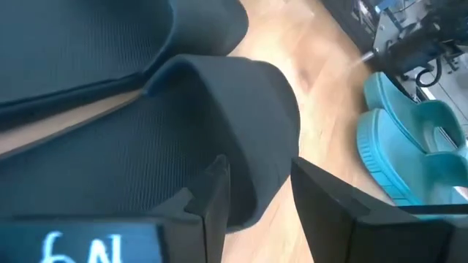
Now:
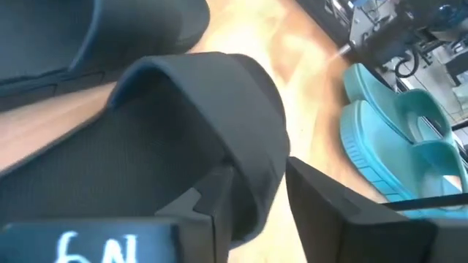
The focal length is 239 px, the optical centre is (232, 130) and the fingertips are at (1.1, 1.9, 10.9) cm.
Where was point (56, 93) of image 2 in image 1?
[125, 90]
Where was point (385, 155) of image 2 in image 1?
[397, 162]
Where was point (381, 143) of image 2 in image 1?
[395, 151]
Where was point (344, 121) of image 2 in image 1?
[361, 128]
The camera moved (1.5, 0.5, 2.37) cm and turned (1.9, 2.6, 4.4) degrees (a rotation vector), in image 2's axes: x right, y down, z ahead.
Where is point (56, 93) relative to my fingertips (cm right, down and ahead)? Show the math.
In image 1: (125, 90)
Lens distortion: small
With the camera's turn undone = (125, 90) rotated by (-1.9, -2.6, -4.4) degrees = (110, 106)
Parallax in x = 110 - 56 = 54 px
Pixels from centre = 110 - 232 = -122 px
Depth = (focal length · move right - pixels from centre · move ahead) / parallax = (239 · 1.5 - (-122) · 2.37) / 54 = (358.5 - (-289.14)) / 54 = 647.64 / 54 = 12.0 cm
Right of the camera = (x - centre x) · depth / focal length = (56 - 232) · 12.0 / 239 = -8.8 cm
Down from the camera = (y - centre y) · depth / focal length = (93 - 130) · 12.0 / 239 = -1.9 cm
From the fingertips = (right, down, depth) - fingertips = (-8.8, -1.9, 12.0) - (1.1, 1.9, 10.9) = (-9.9, -3.8, 1.1) cm
Would the fingertips close on that exact spot? no
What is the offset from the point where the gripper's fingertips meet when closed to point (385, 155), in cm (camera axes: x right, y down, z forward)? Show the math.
In image 1: (397, 162)
Lens distortion: small
With the camera's turn undone = (397, 162) rotated by (-1.9, -2.6, -4.4) degrees = (384, 157)
Parallax in y = 157 - 155 = 2 px, too small to triangulate
Depth ≈ 25.7 cm
Right of the camera = (x - centre x) · depth / focal length = (385 - 232) · 25.7 / 239 = 16.5 cm
Down from the camera = (y - centre y) · depth / focal length = (155 - 130) · 25.7 / 239 = 2.7 cm
From the fingertips = (right, down, depth) - fingertips = (16.5, 2.7, 25.7) - (1.1, 1.9, 10.9) = (15.4, 0.8, 14.8) cm
Would the fingertips close on that exact spot? no
